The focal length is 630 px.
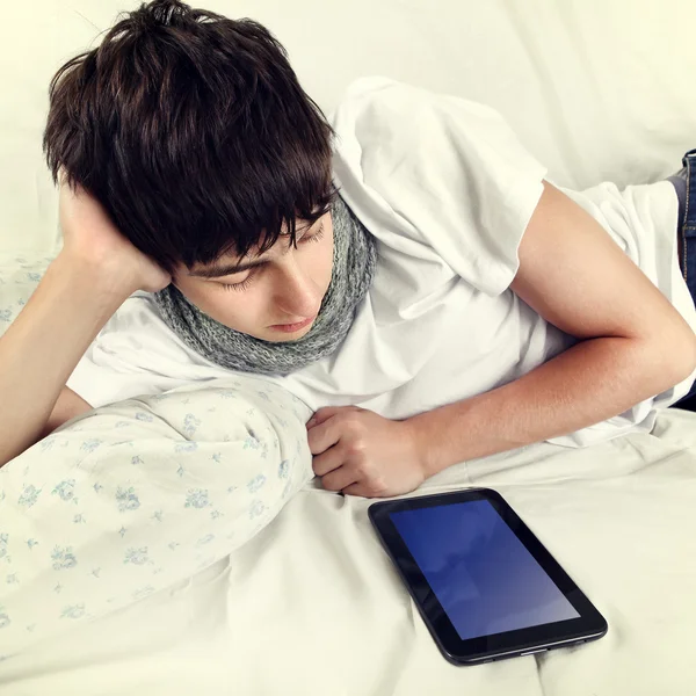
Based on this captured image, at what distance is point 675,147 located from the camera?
105 cm

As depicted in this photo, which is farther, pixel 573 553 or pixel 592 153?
pixel 592 153

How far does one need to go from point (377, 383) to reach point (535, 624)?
321mm

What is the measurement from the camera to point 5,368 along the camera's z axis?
58 cm

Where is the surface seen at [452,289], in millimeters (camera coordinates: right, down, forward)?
(115, -64, 685)

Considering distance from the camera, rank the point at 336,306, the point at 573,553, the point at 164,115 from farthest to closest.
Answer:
the point at 336,306 → the point at 573,553 → the point at 164,115

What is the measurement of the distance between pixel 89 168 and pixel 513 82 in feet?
2.51

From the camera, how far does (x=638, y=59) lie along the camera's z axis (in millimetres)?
1031

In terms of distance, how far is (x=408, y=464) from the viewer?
0.68 m

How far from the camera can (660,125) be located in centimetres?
104

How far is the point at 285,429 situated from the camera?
0.61 m

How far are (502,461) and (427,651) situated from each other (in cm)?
29

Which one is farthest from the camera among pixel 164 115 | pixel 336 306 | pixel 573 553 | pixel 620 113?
pixel 620 113

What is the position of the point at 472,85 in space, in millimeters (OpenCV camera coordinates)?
(204, -429, 1023)

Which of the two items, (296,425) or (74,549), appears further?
(296,425)

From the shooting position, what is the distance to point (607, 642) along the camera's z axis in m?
0.47

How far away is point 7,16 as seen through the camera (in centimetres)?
94

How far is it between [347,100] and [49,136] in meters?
0.31

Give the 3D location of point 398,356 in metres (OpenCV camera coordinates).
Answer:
(0.06, 0.01, 0.72)

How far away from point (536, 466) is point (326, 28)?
0.74 metres

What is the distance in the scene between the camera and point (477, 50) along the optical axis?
3.34 feet

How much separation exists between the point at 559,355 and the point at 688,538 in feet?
0.77
